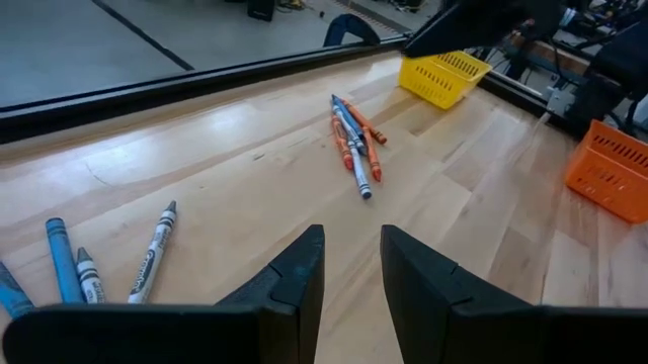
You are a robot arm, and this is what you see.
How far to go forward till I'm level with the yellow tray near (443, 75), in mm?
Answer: 400 millimeters.
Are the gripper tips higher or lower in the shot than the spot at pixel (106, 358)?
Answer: Higher.
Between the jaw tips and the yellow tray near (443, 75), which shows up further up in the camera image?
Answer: The yellow tray near (443, 75).
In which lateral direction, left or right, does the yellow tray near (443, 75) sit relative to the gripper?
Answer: Right.
